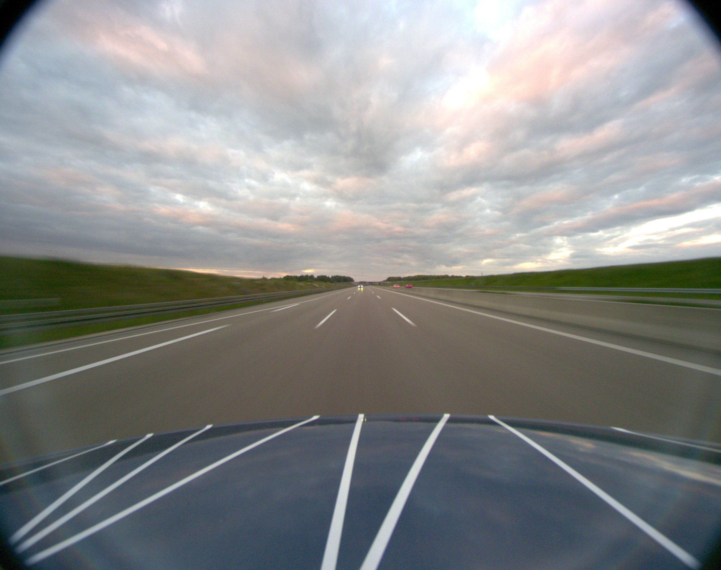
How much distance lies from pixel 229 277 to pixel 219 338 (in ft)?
78.5

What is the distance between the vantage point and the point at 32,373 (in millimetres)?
5315

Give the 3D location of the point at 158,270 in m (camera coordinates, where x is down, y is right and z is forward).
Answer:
(-1.40, -16.29, 20.24)

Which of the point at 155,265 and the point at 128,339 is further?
the point at 155,265

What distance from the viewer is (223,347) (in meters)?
7.09

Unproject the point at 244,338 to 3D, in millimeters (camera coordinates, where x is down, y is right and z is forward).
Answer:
(1667, -3887, 8353)

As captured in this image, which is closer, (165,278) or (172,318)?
(172,318)

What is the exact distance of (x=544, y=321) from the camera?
921 centimetres

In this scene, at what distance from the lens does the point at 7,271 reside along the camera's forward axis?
10.9 metres

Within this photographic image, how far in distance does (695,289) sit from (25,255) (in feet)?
152

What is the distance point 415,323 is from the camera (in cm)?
1048

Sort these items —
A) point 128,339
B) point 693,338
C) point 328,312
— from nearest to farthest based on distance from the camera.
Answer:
point 693,338 → point 128,339 → point 328,312

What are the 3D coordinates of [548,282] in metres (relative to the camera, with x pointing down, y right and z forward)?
(-0.78, 29.83, 40.45)

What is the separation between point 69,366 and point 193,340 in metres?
2.70

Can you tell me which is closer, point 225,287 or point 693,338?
point 693,338

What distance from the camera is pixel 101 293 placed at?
13.6 m

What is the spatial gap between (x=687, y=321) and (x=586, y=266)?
43677mm

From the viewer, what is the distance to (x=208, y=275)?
27078 millimetres

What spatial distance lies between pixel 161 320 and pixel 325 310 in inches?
340

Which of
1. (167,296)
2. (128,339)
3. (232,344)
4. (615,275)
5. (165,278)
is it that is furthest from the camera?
(615,275)

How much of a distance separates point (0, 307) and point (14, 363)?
6266 millimetres

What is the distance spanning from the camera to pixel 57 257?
1374cm

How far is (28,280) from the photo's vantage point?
11.3m
